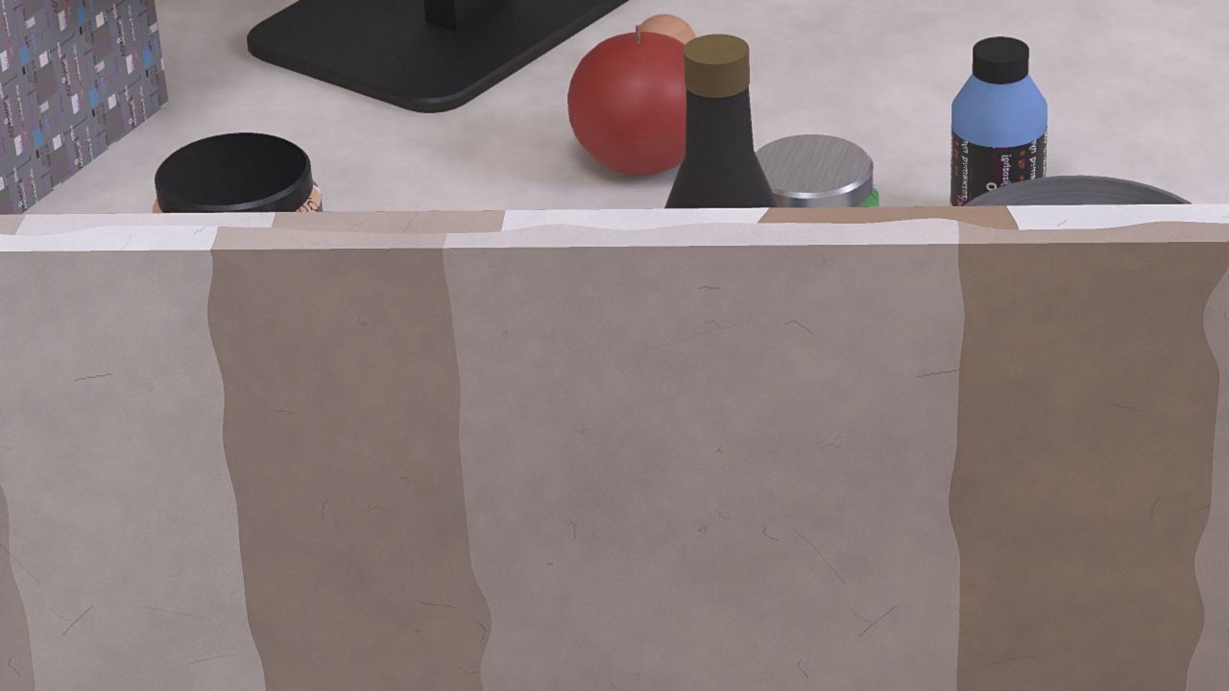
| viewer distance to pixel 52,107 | 1.80 m |
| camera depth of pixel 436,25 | 1.95 m |
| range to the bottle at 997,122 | 1.67 m |
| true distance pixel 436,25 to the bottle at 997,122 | 0.43 m |
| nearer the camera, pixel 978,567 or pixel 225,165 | pixel 978,567 |
